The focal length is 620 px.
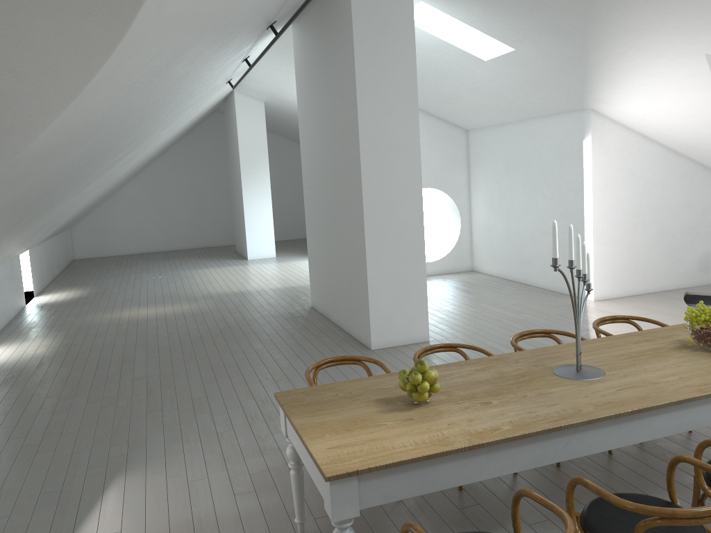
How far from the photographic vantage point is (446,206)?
25.9 m

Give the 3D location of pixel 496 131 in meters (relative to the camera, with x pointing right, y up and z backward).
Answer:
(2.39, 1.97, -10.42)

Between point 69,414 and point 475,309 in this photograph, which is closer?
point 69,414

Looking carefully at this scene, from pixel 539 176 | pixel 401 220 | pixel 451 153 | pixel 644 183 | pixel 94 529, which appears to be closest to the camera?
pixel 94 529

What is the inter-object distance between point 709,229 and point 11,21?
9392mm

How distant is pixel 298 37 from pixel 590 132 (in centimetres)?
417

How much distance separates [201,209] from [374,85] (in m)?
13.2

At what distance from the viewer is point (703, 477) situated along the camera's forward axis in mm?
2811

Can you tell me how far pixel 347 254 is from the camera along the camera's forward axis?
7.31 metres

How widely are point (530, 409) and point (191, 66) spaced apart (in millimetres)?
3675

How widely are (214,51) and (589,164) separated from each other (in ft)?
17.8

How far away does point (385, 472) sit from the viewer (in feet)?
8.05

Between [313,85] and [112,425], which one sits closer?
[112,425]

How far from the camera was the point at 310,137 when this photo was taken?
8.44 metres

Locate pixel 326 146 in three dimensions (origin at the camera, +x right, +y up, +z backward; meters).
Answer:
(-0.36, 1.27, -7.72)

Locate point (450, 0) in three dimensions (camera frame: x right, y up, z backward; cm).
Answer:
(100, 261, -649)

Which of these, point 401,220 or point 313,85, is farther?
point 313,85

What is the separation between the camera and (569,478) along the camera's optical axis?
3774 millimetres

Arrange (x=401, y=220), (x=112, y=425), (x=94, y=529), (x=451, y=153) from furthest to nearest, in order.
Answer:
1. (x=451, y=153)
2. (x=401, y=220)
3. (x=112, y=425)
4. (x=94, y=529)

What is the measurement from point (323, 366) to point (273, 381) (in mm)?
2035

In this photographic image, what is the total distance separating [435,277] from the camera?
11.1 meters

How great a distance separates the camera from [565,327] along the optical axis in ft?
23.7

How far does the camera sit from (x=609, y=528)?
7.92 ft
